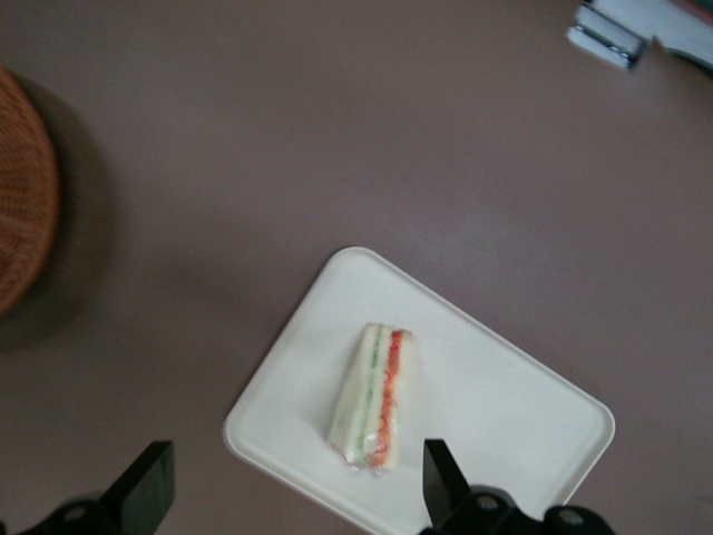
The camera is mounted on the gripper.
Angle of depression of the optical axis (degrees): 86 deg
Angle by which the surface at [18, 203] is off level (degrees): 1 deg
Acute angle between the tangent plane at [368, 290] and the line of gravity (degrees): 90 deg
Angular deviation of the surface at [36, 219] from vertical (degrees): 52 deg
